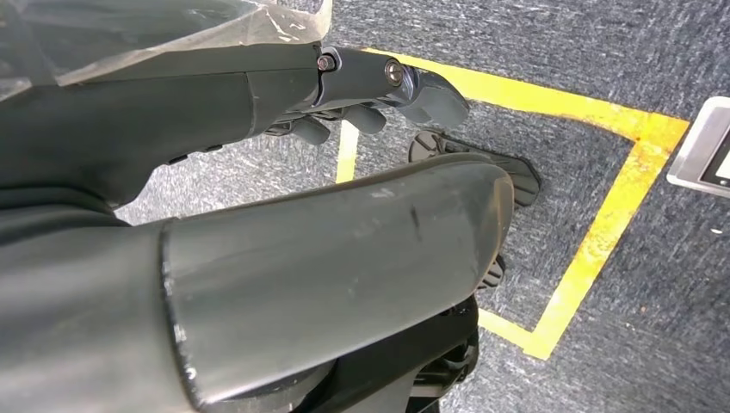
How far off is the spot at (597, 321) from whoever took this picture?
~0.593 m.

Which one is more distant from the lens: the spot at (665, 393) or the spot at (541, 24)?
The spot at (665, 393).

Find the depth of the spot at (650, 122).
~0.457 m.

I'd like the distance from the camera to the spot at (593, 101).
~0.484 m.

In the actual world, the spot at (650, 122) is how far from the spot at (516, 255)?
~0.276 m.

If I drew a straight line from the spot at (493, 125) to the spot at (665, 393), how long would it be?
~0.496 m.

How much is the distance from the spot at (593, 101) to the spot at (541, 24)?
~0.123 m.

